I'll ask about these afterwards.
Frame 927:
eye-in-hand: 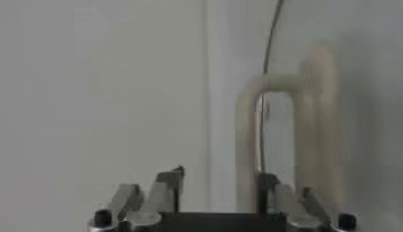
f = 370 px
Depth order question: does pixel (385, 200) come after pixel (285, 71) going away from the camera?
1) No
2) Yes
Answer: 1
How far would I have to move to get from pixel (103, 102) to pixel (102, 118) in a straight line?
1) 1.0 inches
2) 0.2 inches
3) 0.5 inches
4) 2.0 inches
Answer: 1
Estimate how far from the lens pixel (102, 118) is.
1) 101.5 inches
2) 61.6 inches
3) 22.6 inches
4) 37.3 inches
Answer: 3
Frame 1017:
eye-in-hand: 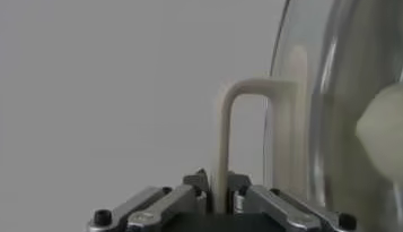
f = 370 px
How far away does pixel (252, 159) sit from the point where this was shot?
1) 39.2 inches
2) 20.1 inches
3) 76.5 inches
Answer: 2
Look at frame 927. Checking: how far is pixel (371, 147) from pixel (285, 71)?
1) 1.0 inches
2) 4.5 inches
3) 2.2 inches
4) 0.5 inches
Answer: 2
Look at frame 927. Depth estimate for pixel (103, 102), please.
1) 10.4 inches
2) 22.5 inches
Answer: 2
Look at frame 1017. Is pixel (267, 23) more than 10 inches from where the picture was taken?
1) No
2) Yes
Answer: 2
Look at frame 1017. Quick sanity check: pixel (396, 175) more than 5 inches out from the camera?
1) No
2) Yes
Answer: 2
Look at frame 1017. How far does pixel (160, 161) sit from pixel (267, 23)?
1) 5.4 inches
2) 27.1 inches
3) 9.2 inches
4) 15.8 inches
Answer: 3
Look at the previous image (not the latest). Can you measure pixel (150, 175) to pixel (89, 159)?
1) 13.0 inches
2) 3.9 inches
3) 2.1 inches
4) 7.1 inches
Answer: 2
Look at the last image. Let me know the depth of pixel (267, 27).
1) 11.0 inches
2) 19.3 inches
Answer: 2
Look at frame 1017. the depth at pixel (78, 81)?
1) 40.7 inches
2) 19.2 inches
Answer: 2
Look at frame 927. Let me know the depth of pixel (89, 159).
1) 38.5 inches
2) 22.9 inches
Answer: 2
